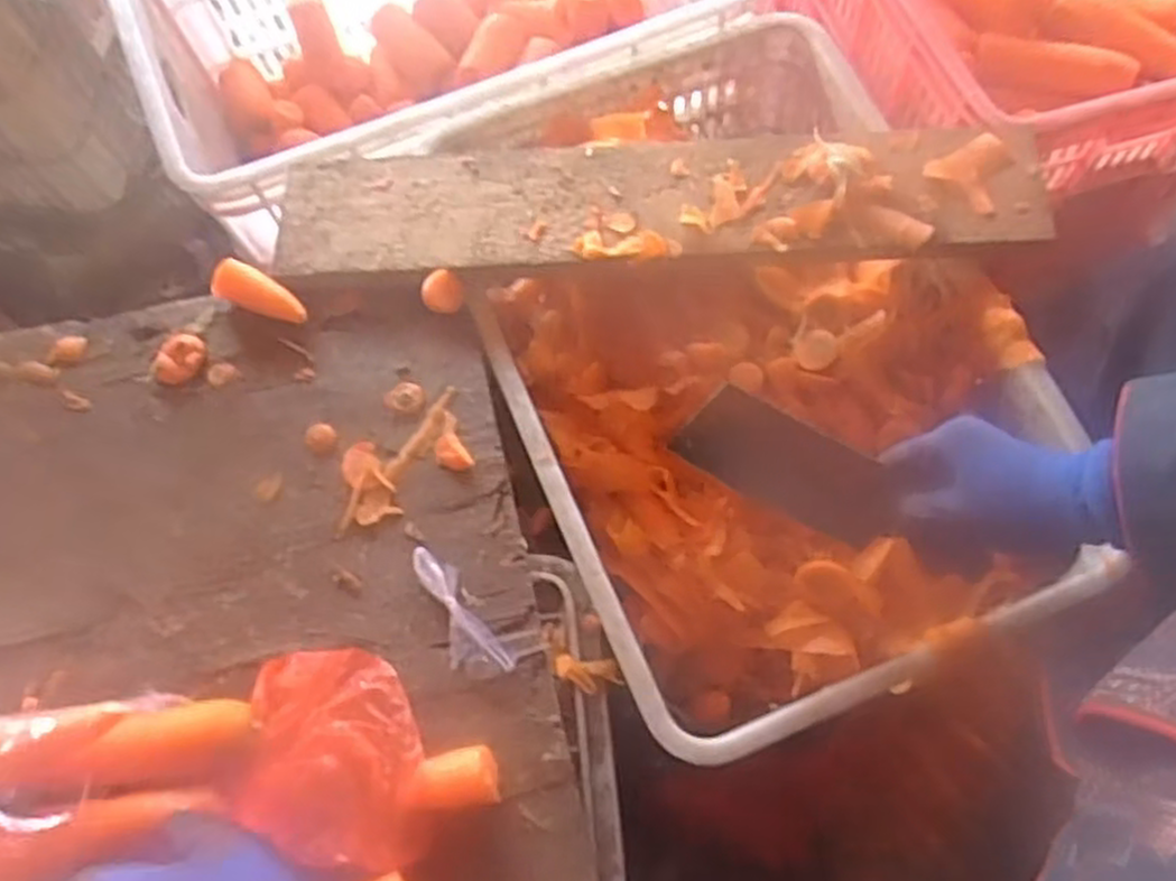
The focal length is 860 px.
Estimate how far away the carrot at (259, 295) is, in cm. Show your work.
Opposite edges: (212, 271), (307, 315)
Actual size ≈ 7.3 cm
Size in pixels = √((307 − 212)² + (315 − 271)²) = 105 px
Depth = focal length × actual size ÷ size in pixels = 860 × 7.3 ÷ 105 = 59.8 cm
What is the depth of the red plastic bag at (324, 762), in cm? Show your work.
Opposite edges: (328, 648), (328, 873)
Actual size ≈ 13.0 cm
Size in pixels = 873 − 648 = 225 px
Depth = focal length × actual size ÷ size in pixels = 860 × 13.0 ÷ 225 = 49.7 cm
